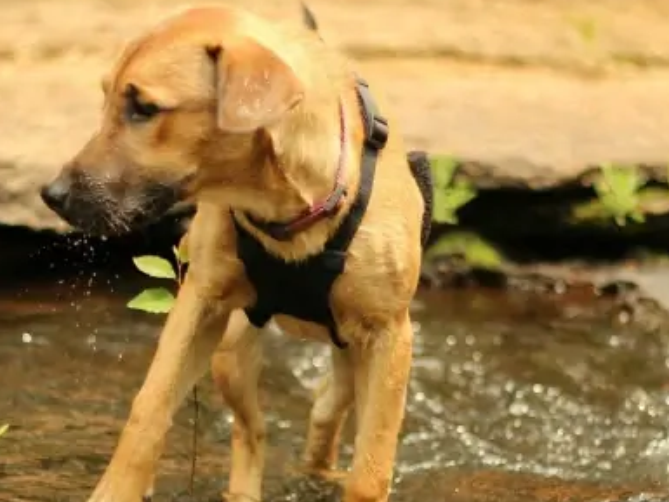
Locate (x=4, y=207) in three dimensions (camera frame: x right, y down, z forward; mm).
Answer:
(-1317, -173, 6475)

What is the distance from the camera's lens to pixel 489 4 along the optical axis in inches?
377

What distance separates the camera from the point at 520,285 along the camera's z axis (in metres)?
7.02

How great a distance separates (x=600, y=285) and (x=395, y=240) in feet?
10.4

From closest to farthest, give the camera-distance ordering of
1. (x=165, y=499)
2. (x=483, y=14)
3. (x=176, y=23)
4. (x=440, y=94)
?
(x=176, y=23) → (x=165, y=499) → (x=440, y=94) → (x=483, y=14)

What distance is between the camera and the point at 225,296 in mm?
4161

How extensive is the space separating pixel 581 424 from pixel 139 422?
215 centimetres

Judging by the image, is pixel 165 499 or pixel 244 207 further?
pixel 165 499

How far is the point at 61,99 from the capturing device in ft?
24.8

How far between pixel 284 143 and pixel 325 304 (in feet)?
1.50

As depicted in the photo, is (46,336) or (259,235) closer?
(259,235)

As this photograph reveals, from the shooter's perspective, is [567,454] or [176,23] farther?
[567,454]

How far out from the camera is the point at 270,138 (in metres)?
3.76

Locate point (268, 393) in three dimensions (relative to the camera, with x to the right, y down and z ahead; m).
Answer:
(-0.24, 0.52, 5.90)

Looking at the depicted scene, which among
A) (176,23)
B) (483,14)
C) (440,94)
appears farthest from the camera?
(483,14)

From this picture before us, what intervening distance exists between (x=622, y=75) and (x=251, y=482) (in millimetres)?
4526

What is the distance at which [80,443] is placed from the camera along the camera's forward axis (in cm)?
521

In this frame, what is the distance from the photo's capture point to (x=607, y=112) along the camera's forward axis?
25.7 ft

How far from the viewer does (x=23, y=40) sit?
841 cm

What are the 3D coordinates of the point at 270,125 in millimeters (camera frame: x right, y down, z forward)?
(-145, -282, 3672)

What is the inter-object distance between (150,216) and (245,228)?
0.35m

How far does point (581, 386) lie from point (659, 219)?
1232 mm

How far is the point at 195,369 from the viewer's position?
4.24 metres
